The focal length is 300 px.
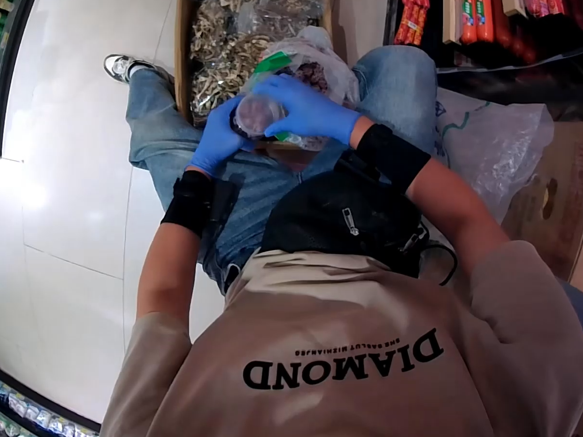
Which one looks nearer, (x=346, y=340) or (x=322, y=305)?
(x=346, y=340)

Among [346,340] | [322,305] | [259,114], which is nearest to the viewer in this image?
[346,340]

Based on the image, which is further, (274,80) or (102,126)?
(102,126)

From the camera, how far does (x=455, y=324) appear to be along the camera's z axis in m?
0.23

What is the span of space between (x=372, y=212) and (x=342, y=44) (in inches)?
31.40

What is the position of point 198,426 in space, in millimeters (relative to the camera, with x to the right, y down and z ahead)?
(-73, 176, 196)

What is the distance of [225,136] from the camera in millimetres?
509

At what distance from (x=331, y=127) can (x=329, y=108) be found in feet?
0.09

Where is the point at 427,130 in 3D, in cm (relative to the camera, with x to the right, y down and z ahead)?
(25.2, -15.7, 48.7)

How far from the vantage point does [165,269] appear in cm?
38.9

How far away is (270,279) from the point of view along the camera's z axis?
384 millimetres

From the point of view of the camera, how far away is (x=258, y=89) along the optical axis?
18.78 inches

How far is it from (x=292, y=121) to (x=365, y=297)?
292mm

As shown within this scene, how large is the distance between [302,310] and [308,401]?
0.14m

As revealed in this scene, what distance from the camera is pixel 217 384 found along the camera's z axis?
9.33 inches

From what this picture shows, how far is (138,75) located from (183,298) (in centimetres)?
71.8

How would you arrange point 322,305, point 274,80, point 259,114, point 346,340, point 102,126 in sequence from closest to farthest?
point 346,340 < point 322,305 < point 274,80 < point 259,114 < point 102,126

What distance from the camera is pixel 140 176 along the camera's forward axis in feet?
3.29

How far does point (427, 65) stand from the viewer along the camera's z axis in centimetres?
48.5

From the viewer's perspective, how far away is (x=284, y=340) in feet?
0.95

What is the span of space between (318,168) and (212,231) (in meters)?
0.21

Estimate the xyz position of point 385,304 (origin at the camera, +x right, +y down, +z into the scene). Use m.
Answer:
(0.104, 0.093, 0.302)

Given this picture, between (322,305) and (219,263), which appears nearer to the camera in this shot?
(322,305)
